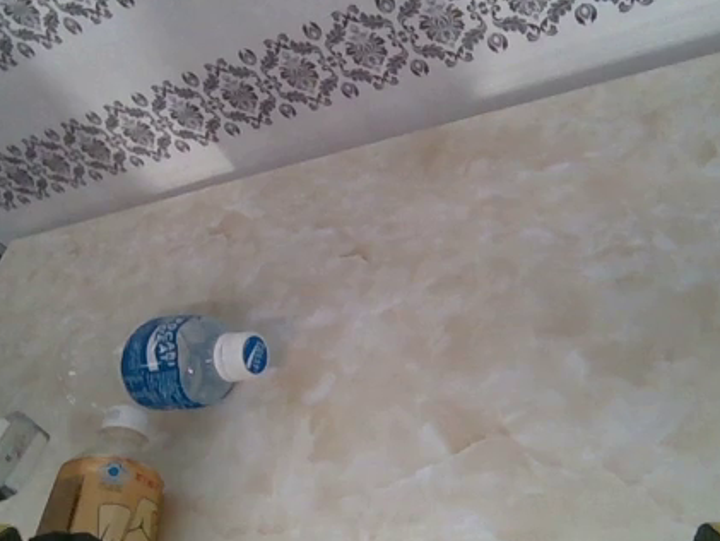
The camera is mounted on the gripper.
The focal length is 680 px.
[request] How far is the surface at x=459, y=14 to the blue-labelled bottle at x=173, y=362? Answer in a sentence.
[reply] The surface at x=459, y=14 and the blue-labelled bottle at x=173, y=362 sit about 297 mm from each other.
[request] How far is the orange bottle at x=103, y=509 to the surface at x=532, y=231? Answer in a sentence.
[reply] The orange bottle at x=103, y=509 and the surface at x=532, y=231 sit about 300 mm from each other.
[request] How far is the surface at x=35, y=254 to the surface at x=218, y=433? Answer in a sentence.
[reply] The surface at x=35, y=254 and the surface at x=218, y=433 sit about 423 mm from each other.
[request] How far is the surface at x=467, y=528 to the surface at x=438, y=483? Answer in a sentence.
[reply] The surface at x=467, y=528 and the surface at x=438, y=483 sit about 29 mm from each other.
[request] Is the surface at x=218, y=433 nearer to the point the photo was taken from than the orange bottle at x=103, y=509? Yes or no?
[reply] no
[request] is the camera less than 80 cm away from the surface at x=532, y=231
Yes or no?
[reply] yes
